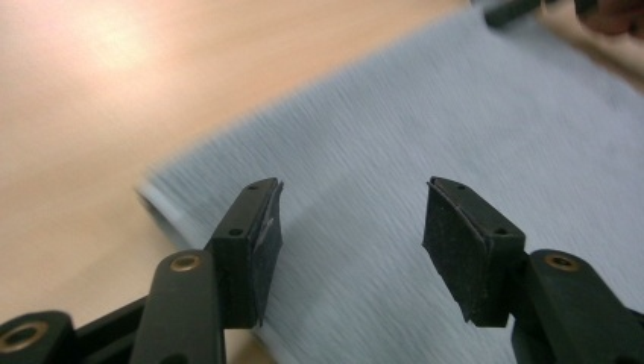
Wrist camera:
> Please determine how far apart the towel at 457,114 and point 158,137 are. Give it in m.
0.189m
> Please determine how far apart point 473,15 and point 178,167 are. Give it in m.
0.294m
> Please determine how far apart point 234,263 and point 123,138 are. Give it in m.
0.127m
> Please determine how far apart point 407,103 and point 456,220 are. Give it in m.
0.152m
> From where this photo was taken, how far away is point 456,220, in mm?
82mm
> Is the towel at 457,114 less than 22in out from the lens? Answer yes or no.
yes
